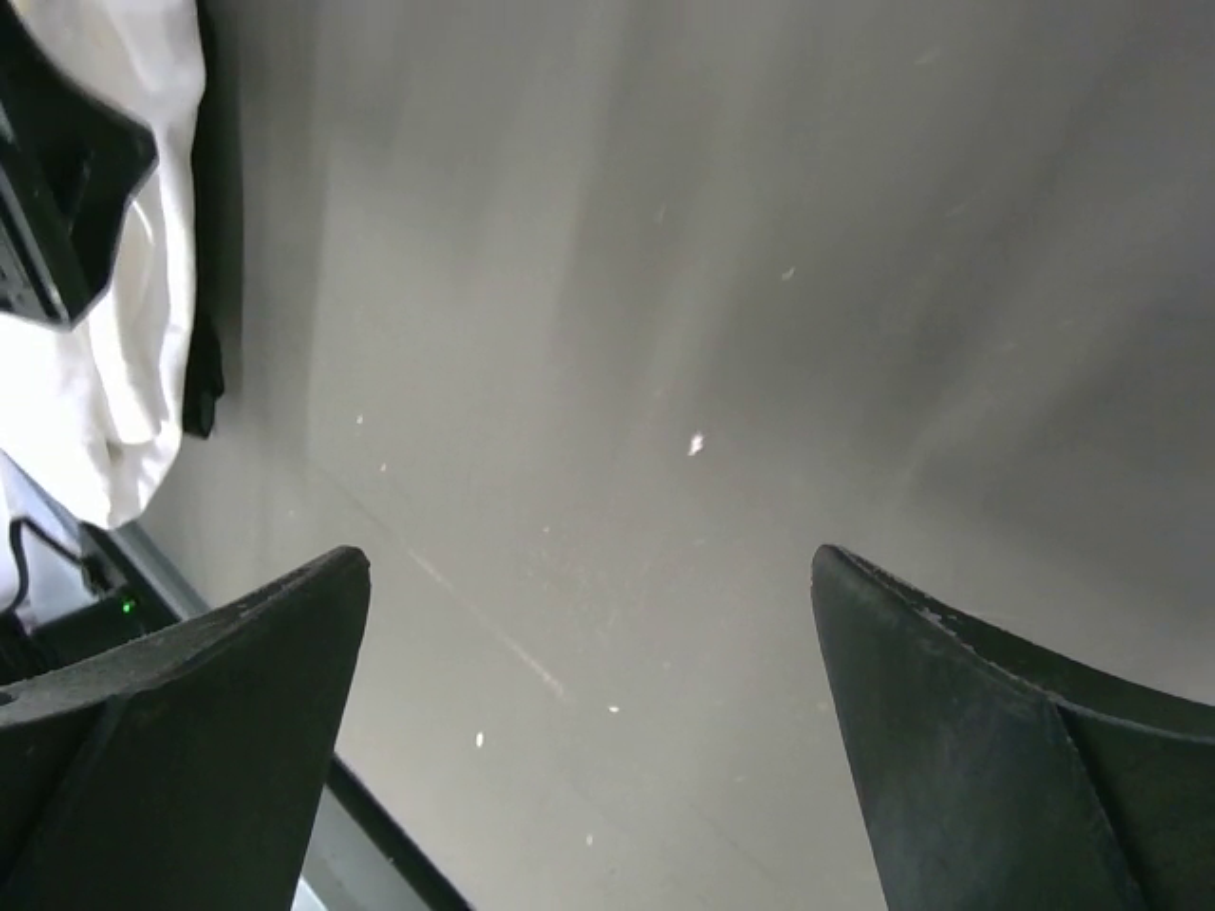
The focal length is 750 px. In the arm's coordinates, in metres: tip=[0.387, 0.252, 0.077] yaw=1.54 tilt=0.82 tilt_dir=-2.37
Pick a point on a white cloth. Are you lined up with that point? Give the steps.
White cloth: pixel (90, 403)
Spot straight below the gripper: (733, 478)
Gap right in the picture ≈ -0.252 m
Gap up in the picture ≈ -0.009 m (as if seen from straight overhead; perspective puts the point's pixel above the landing spot)
Picture right, in the arm's axes = (cos(yaw), sin(yaw)) = (cos(1.54), sin(1.54)) = (0.031, 1.000)
Picture up, in the arm's axes = (-sin(yaw), cos(yaw)) = (-1.000, 0.031)
Move = gap right · picture right + gap up · picture up = -0.252 · (0.031, 1.000) + (-0.009) · (-1.000, 0.031) = (0.001, -0.252) m
New position = tip + move = (0.387, 0.252) + (0.001, -0.252) = (0.388, 0.000) m
Distance to move = √(0.001² + (-0.252)²) = 0.252 m
Lined up (within 0.02 m)? 0.252 ≥ 0.02, so no
